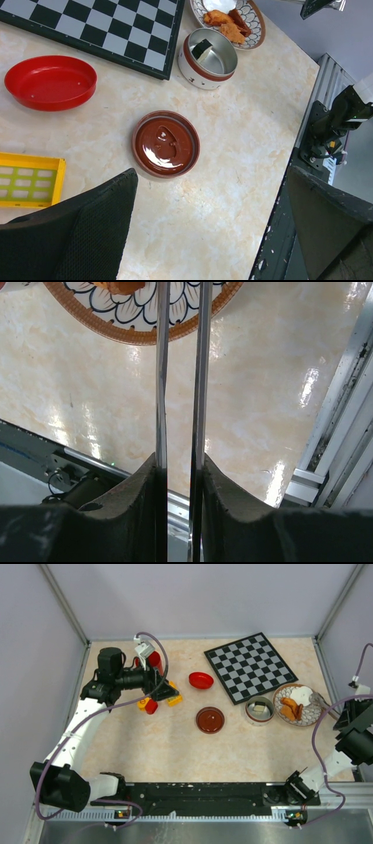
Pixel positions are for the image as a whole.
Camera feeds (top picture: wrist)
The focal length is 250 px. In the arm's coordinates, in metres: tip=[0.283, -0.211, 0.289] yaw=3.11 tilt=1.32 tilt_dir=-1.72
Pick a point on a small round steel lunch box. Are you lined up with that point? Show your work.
Small round steel lunch box: pixel (198, 75)
Where the gripper would land if it went straight down: (136, 221)
Error right in the image ≈ 0.076 m
Error up in the image ≈ 0.264 m
Image right, in the arm's axes = (cos(yaw), sin(yaw)) = (cos(3.11), sin(3.11)) = (-1.000, 0.032)
Image up, in the arm's axes = (-sin(yaw), cos(yaw)) = (-0.032, -1.000)
Move = error right × image right + error up × image up = 0.076 × (-1.000, 0.032) + 0.264 × (-0.032, -1.000) = (-0.084, -0.262) m
Target = tip + move = (0.283, -0.211) + (-0.084, -0.262) = (0.199, -0.473) m
Distance to move = √((-0.084)² + (-0.262)²) = 0.275 m
Lined up (within 0.02 m)? 0.275 ≥ 0.02, so no
